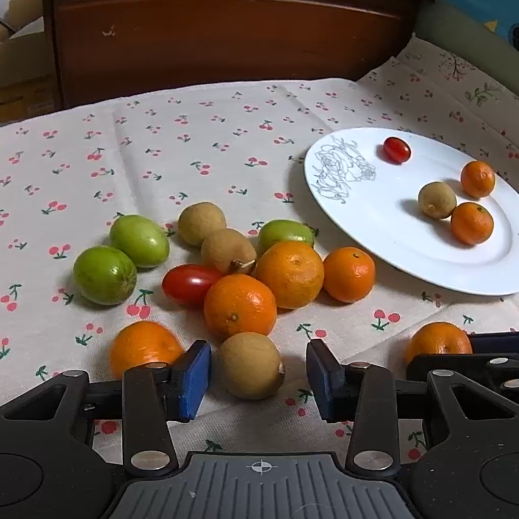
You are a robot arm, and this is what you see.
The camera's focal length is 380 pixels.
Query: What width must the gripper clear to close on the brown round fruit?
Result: 2.5 centimetres
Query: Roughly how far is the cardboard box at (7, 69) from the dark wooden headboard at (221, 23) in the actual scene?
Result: 31.9 centimetres
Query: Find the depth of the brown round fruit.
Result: 14.3 centimetres
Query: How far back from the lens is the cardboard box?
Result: 40.2 centimetres
